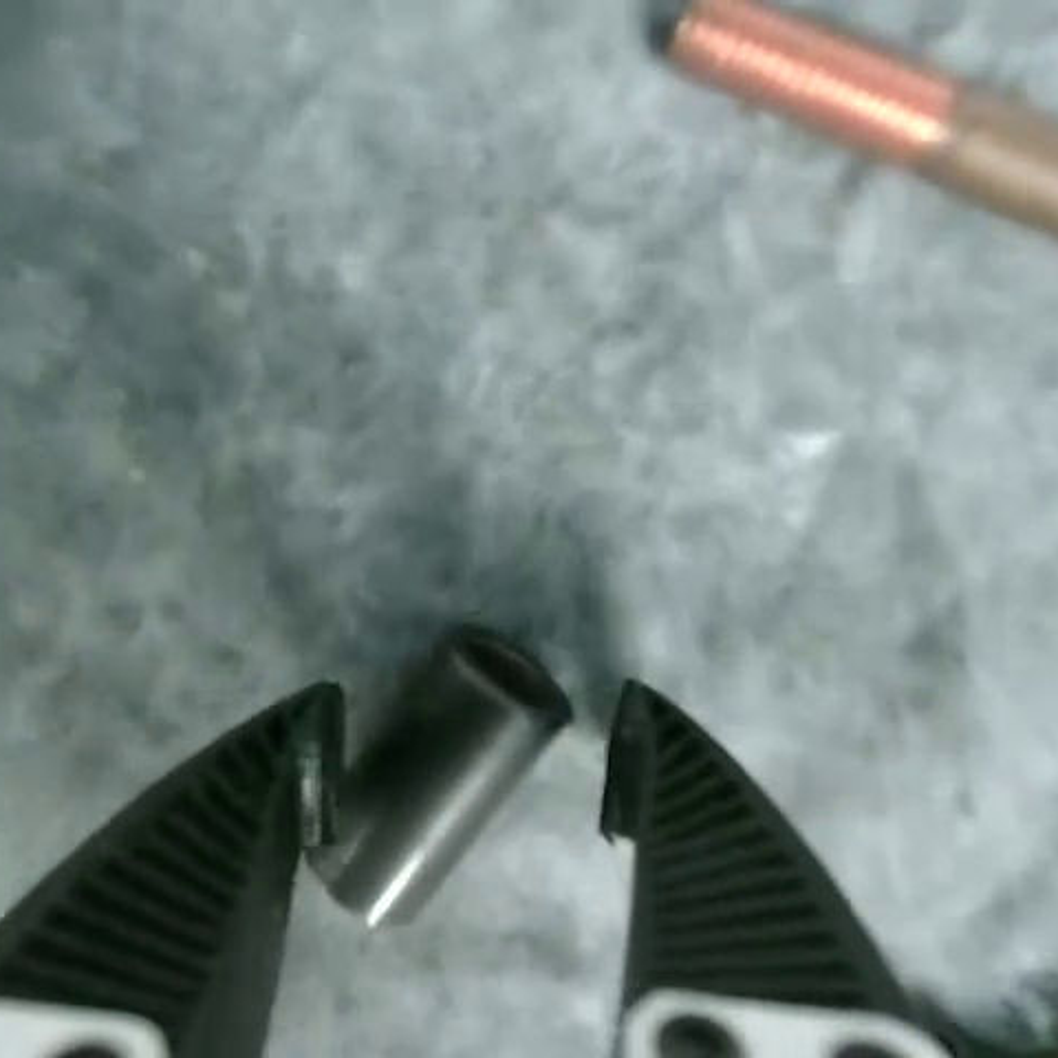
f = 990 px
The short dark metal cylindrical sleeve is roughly 0.6 in across.
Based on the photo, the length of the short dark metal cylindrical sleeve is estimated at 1.4 in.
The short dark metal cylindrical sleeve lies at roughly 4.6 in from the camera.
